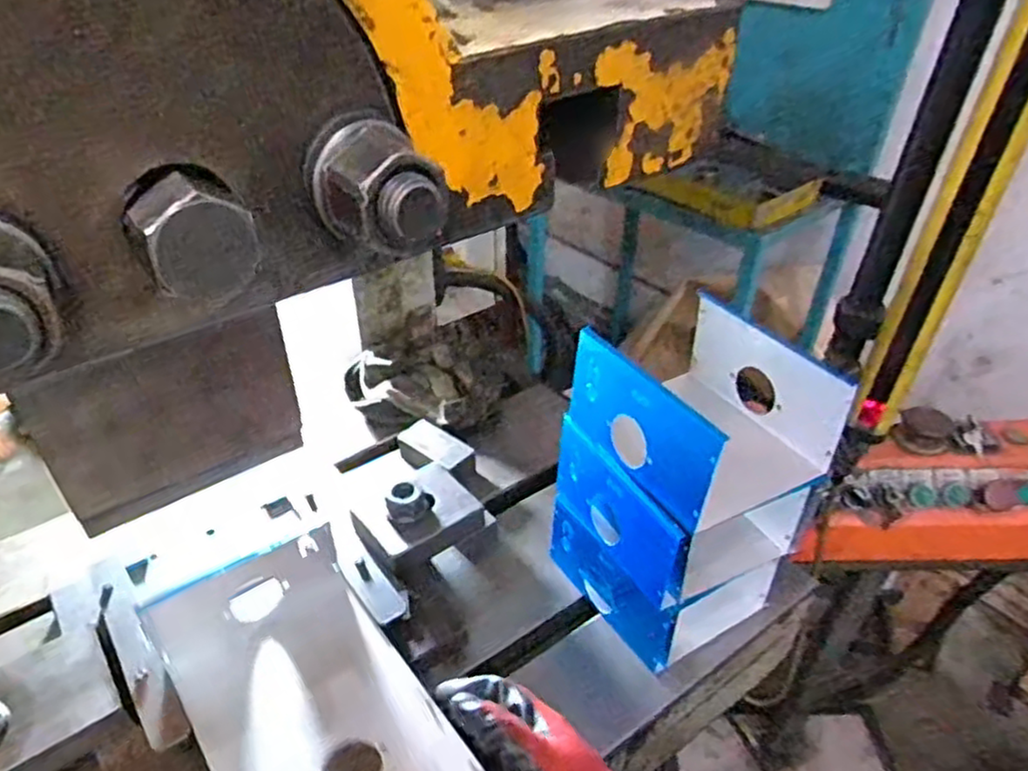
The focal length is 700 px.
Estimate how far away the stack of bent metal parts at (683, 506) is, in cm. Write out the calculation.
Opposite edges: (769, 332), (626, 645)
True size ≈ 27.8 cm
Size in the image = √((769 − 626)² + (645 − 332)²) = 344 px
Distance = focal length × true size ÷ size in the image = 700 × 27.8 ÷ 344 = 56.6 cm
